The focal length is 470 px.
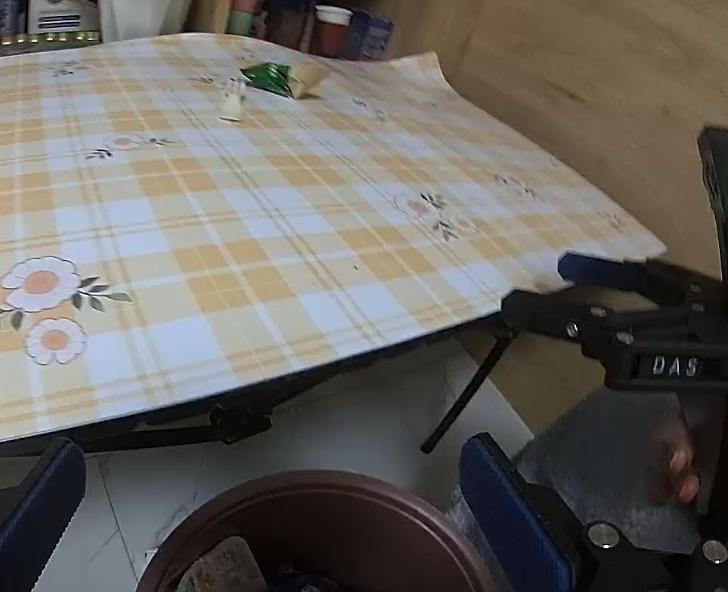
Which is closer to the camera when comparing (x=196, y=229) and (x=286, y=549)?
(x=196, y=229)

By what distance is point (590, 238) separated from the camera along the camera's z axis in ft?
1.53

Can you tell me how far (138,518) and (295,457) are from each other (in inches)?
10.49

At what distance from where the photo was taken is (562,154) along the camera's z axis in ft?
2.55

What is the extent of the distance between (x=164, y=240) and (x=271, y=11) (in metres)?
0.69

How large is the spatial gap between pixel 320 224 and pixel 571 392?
0.76m

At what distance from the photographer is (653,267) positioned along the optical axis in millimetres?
243

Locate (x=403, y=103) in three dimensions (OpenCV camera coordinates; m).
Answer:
(0.064, -0.270, 0.621)

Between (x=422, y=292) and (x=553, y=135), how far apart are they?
0.68 metres

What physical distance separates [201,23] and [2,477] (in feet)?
2.50

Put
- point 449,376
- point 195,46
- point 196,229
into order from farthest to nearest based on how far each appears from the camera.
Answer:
point 449,376
point 195,46
point 196,229

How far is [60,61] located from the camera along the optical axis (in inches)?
16.48

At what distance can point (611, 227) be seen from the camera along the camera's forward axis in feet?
1.75

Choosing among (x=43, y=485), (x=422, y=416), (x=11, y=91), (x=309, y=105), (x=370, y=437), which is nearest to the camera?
(x=43, y=485)

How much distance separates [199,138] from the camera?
335mm

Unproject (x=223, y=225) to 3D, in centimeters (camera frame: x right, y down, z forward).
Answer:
(-7.9, -4.1, 25.5)

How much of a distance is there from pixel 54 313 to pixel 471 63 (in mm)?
952

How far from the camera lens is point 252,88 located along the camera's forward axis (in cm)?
47.8

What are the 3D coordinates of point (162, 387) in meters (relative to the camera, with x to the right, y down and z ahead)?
(-0.076, 0.035, 0.163)

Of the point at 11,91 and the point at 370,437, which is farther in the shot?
the point at 370,437

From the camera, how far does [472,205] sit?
15.88 inches

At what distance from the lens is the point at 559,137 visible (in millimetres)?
774
